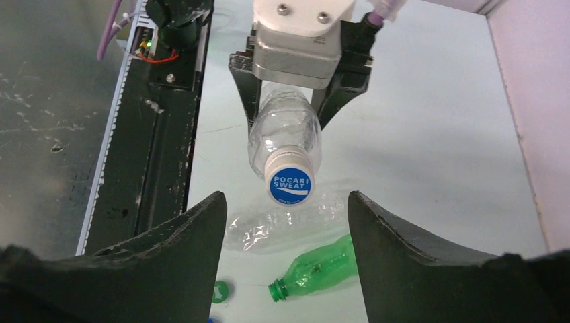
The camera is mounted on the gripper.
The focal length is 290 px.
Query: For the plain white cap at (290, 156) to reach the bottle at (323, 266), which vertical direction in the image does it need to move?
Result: down
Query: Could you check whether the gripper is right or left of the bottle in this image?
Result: left
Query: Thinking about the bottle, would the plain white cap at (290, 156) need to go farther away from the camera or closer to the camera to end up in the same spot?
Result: farther
